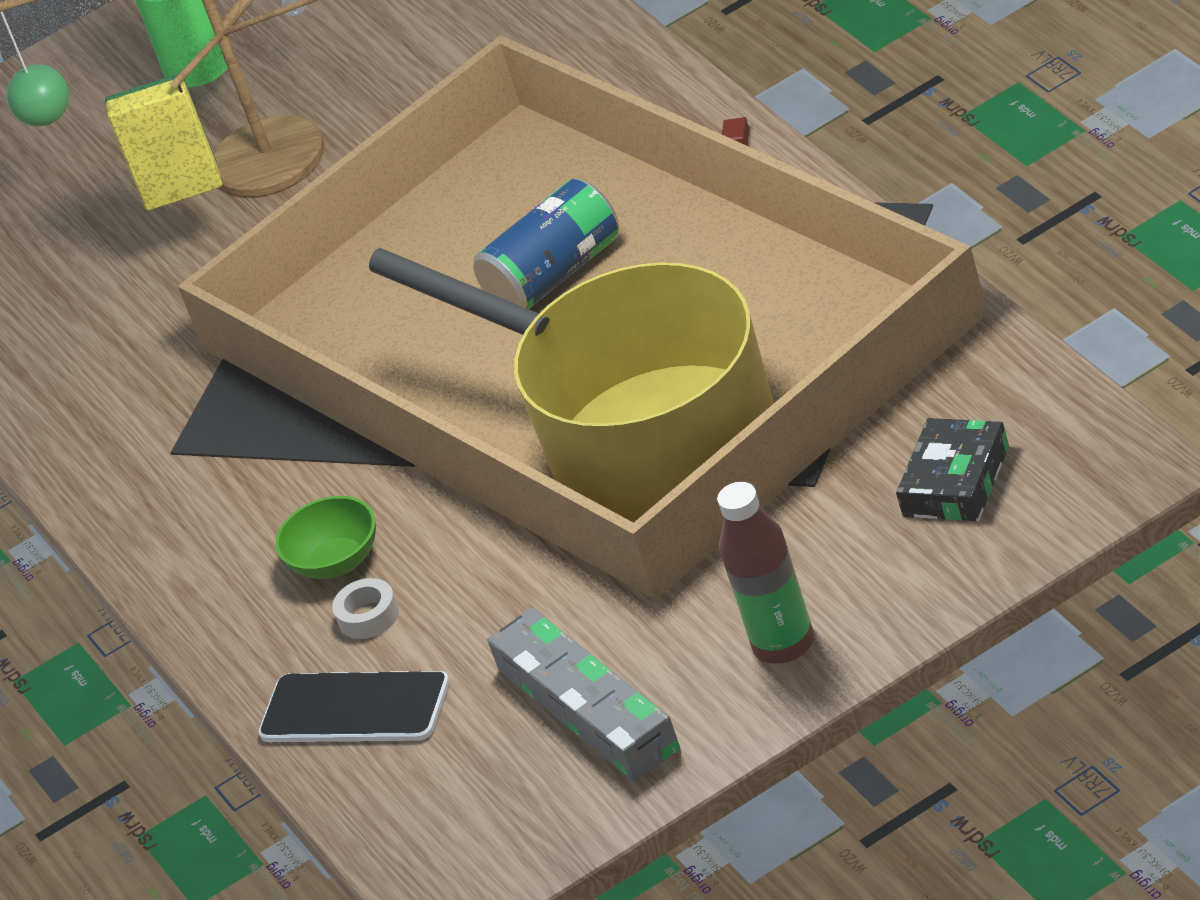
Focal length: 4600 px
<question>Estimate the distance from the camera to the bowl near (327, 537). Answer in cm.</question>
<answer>Approx. 386cm</answer>
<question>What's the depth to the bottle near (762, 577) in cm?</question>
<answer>Approx. 356cm</answer>
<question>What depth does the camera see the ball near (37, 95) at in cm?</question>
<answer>Approx. 417cm</answer>
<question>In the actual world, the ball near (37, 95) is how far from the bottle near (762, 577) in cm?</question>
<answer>Approx. 98cm</answer>
